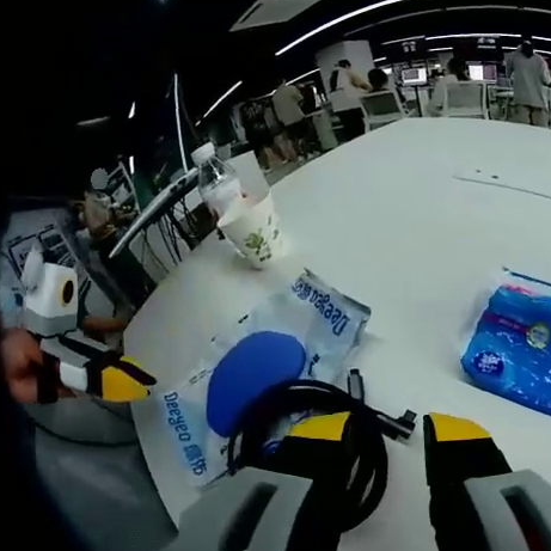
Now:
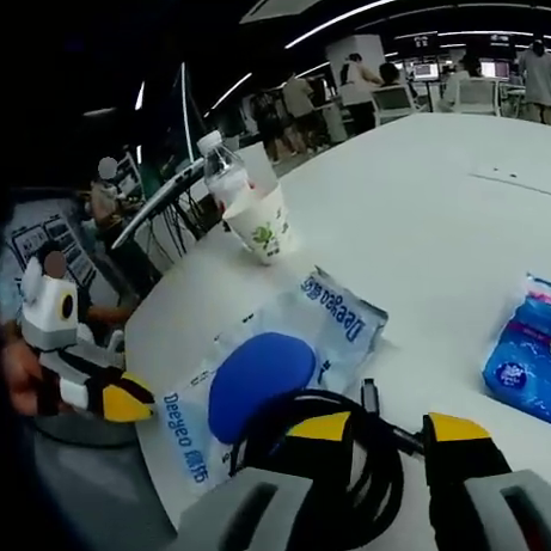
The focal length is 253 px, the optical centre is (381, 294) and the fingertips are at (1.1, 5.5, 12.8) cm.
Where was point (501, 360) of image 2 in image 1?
[478, 349]
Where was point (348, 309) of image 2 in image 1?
[334, 306]
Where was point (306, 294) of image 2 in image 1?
[297, 295]
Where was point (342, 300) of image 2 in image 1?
[329, 298]
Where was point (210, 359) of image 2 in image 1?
[208, 358]
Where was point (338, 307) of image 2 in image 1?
[326, 305]
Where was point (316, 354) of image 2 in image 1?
[306, 349]
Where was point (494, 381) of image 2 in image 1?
[472, 369]
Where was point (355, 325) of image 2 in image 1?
[341, 321]
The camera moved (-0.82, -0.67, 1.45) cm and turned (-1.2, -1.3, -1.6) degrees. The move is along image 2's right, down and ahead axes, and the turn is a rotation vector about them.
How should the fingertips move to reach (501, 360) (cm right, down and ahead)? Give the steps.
Same point in image 1: (478, 349)
Lens distortion: too large to triangulate
Depth by eye ≈ 14.6 cm
Right of the camera ≈ 7.7 cm
Down from the camera ≈ 4.2 cm
Offset = (right, down, depth) - fingertips = (7.7, 4.2, 14.6) - (1.1, 5.5, 12.8) = (6.6, -1.3, 1.8) cm
Is that point where the fingertips would close? no
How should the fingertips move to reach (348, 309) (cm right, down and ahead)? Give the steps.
Same point in image 1: (334, 306)
Lens distortion: small
Corrected for the turn = (334, 306) rotated by (1.2, 1.3, 1.6) degrees = (340, 299)
Shift in y = 299 - 309 = -10 px
Pixels from centre = 299 - 294 = 5 px
Depth = (focal length * move down - pixels from centre * move ahead) / shift = (253 * (-0.67) - 5 * 1.45) / (-10) = (-169.51 - 7.25) / (-10) = -176.76 / (-10) = 17.7 cm
Right of the camera = (x - centre x) * depth / focal length = (348 - 381) * 17.7 / 253 = -2.3 cm
Down from the camera = (y - centre y) * depth / focal length = (309 - 294) * 17.7 / 253 = 1.0 cm
Offset = (right, down, depth) - fingertips = (-2.3, 1.0, 17.7) - (1.1, 5.5, 12.8) = (-3.4, -4.5, 4.9) cm
Is that point where the fingertips would close? no
